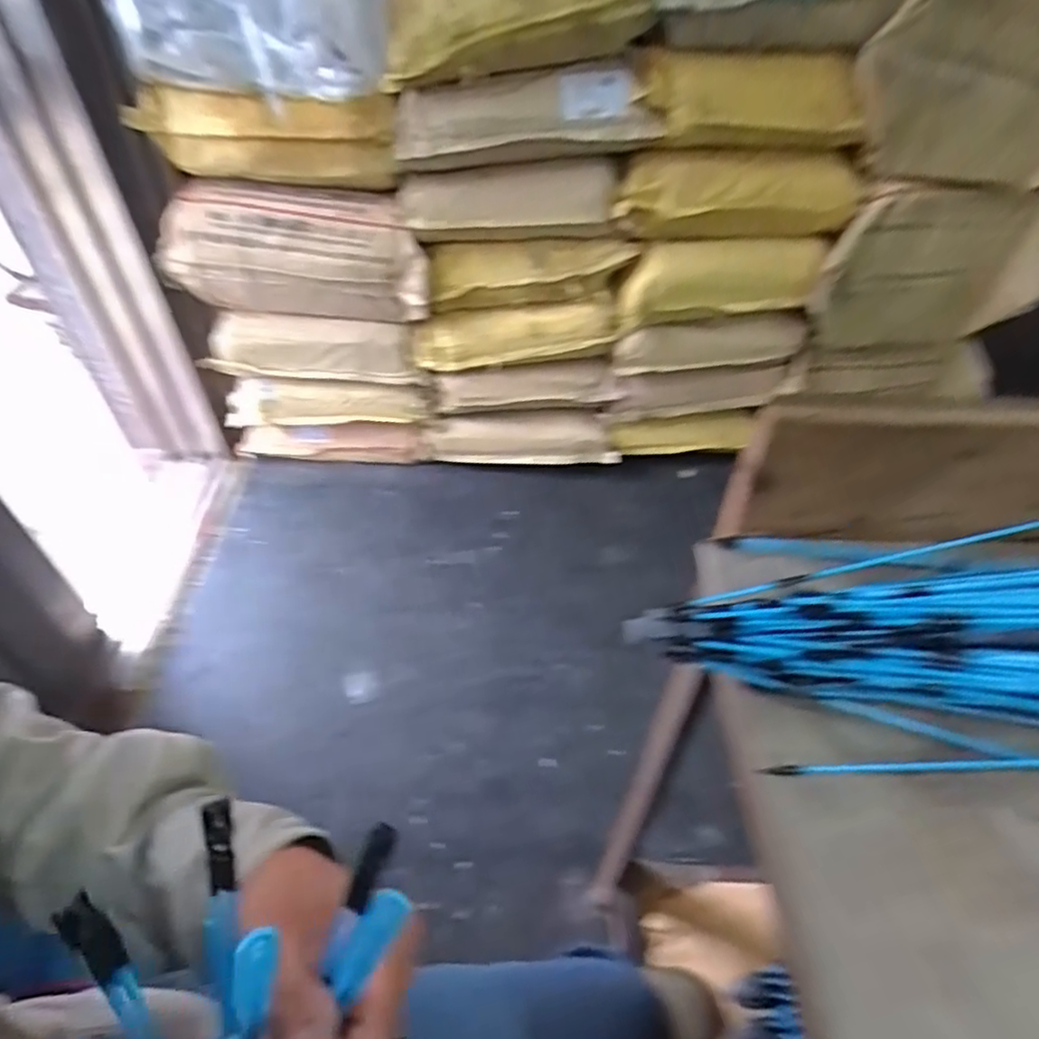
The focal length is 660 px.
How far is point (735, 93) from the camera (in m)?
1.03
